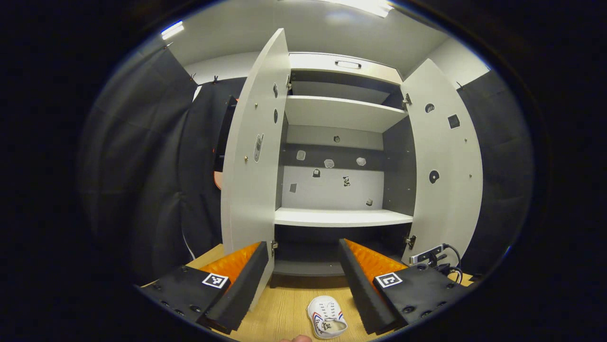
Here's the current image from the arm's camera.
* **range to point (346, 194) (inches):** 25.0
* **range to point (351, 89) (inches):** 22.2
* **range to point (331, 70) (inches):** 18.6
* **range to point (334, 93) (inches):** 24.5
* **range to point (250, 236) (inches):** 8.4
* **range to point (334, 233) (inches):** 24.3
